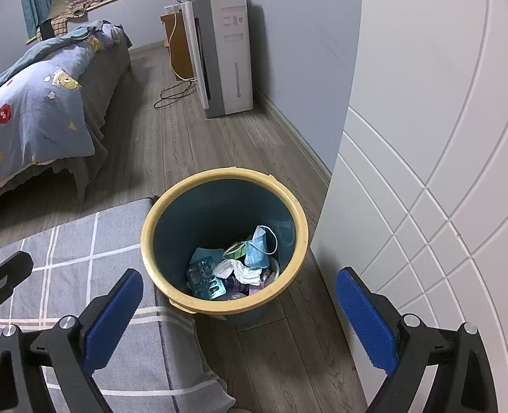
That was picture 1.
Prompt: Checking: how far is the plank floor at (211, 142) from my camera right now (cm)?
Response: 93.8 cm

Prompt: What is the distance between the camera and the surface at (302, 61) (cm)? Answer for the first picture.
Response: 63.4 cm

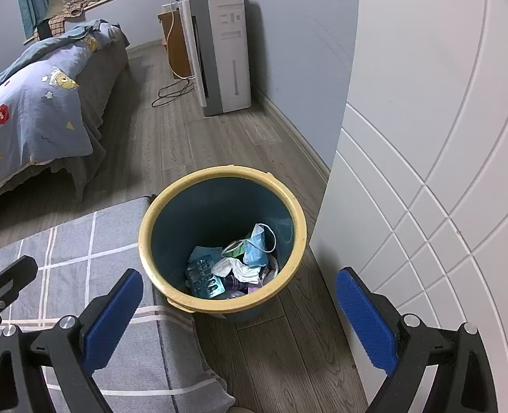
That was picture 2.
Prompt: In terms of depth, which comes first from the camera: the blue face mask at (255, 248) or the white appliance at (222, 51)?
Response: the blue face mask

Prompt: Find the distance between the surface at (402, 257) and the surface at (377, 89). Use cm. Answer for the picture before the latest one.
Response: 21.1 cm

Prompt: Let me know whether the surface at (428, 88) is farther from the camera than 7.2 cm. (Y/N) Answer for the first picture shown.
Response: Y

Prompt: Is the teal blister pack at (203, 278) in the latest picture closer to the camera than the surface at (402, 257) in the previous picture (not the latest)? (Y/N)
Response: N

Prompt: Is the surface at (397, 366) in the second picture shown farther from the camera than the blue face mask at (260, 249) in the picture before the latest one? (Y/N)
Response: N

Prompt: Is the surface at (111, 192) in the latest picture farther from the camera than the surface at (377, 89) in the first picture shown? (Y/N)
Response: Y

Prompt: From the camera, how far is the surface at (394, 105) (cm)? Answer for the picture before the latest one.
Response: 22.0 cm

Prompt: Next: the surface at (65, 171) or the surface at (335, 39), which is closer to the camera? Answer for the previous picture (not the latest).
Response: the surface at (335, 39)

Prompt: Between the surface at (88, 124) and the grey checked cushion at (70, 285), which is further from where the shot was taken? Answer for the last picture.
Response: the surface at (88, 124)

